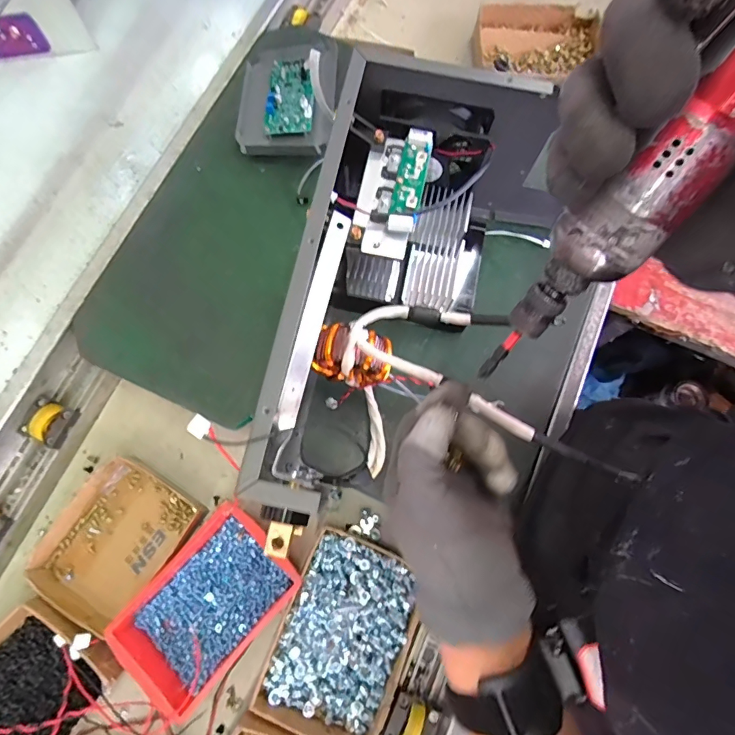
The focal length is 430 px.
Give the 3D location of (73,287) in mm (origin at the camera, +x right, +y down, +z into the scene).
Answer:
(-388, -106, 570)

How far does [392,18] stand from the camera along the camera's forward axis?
2.658 feet

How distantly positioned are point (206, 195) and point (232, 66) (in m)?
0.238

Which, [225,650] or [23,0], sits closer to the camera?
[225,650]

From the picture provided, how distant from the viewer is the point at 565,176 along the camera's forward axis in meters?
0.154

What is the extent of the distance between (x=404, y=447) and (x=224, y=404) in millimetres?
352

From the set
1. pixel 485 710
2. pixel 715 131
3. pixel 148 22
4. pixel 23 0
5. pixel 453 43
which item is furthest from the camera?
pixel 453 43

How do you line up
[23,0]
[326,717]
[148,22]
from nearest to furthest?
[326,717], [23,0], [148,22]

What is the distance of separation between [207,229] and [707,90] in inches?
22.15

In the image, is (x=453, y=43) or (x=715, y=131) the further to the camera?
(x=453, y=43)

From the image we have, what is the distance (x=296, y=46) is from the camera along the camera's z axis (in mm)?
653

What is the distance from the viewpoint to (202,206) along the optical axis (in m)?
0.594

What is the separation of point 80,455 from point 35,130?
0.474m

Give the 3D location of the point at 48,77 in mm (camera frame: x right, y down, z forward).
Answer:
(-480, -436, 650)

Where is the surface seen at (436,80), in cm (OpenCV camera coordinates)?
(6.8, -28.2, 42.4)

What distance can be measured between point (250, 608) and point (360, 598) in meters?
0.139

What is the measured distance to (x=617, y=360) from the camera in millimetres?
947

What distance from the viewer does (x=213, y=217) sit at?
1.932 ft

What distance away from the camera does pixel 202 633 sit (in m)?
0.537

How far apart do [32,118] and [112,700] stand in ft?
2.559

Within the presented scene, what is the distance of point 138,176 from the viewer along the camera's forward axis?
0.611 metres

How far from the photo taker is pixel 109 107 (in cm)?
64.2
